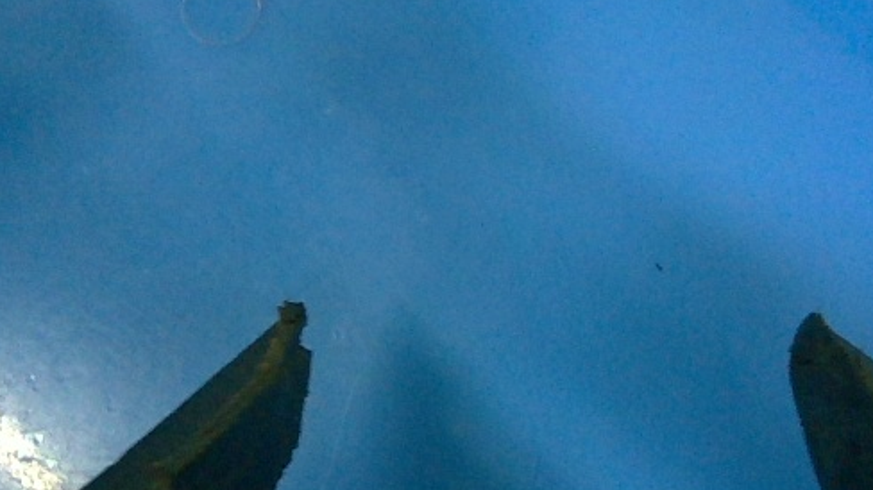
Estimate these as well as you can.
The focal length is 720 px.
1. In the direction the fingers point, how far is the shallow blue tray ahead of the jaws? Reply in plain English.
Still 1.9 inches.
